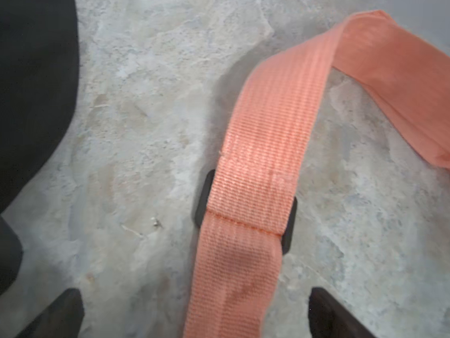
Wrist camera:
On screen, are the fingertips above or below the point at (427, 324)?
Above.

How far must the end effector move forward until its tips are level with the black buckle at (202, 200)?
~4.5 cm.

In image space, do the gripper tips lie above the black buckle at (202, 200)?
No.

